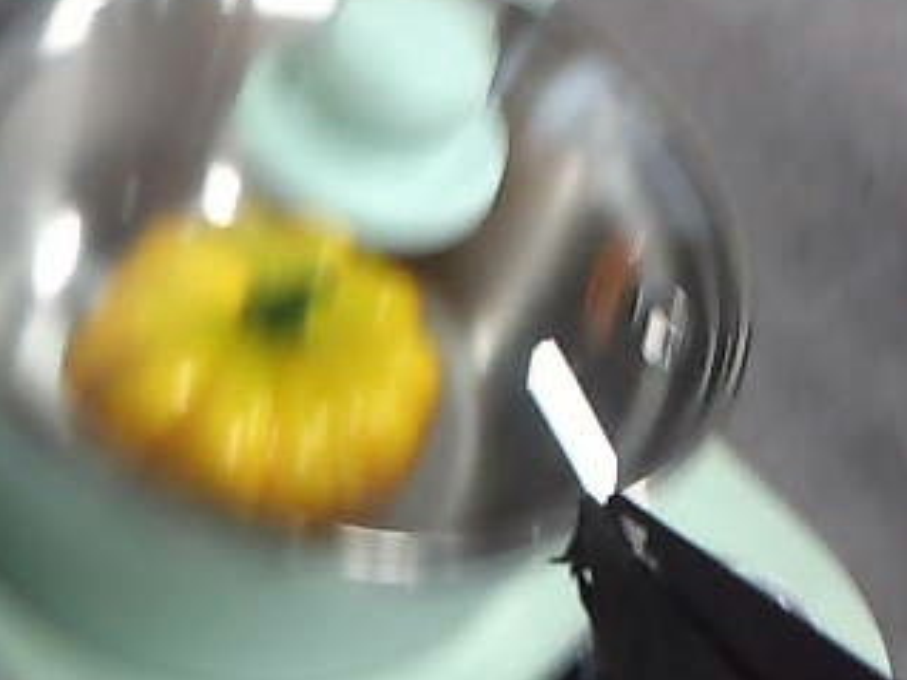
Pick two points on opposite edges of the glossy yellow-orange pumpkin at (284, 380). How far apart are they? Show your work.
Physical size ≈ 7.3 cm
Opposite edges: (118, 273), (412, 463)
Apparent size = √((412 - 118)² + (463 - 273)²) = 350 px
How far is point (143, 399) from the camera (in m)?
0.241
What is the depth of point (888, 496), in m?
0.419
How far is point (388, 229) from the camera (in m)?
0.226
